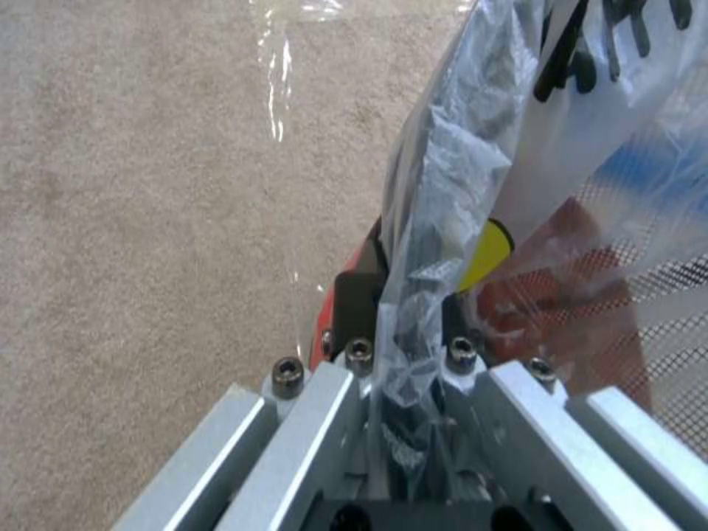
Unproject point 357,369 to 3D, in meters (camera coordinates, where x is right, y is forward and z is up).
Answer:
(0.001, 0.096, -0.021)

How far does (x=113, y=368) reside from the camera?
0.350 m

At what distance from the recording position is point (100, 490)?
1.047ft

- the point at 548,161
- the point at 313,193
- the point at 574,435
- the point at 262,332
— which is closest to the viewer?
the point at 574,435

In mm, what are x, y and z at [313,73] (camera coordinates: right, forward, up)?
(-57, 487, 195)

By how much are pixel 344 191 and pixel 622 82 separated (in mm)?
345

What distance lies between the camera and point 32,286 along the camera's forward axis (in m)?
0.357

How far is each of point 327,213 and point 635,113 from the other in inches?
13.27

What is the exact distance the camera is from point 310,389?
8.2cm

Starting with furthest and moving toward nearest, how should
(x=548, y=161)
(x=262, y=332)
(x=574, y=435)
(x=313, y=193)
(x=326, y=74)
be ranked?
(x=326, y=74)
(x=313, y=193)
(x=262, y=332)
(x=548, y=161)
(x=574, y=435)

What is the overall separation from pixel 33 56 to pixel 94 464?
1.235 feet

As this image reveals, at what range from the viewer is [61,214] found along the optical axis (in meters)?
0.381

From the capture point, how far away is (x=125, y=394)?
34.7cm

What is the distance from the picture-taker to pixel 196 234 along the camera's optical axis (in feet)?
1.305

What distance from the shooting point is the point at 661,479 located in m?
0.063

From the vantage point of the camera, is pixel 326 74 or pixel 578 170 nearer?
pixel 578 170

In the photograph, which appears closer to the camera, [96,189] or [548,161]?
[548,161]

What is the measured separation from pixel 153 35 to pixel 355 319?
0.505 meters

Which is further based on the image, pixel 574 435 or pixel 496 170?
pixel 496 170

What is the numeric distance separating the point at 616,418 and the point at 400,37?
1.769 feet

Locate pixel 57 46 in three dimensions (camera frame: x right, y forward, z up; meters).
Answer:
(-0.372, 0.441, 0.203)

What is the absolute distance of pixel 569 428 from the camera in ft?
0.225
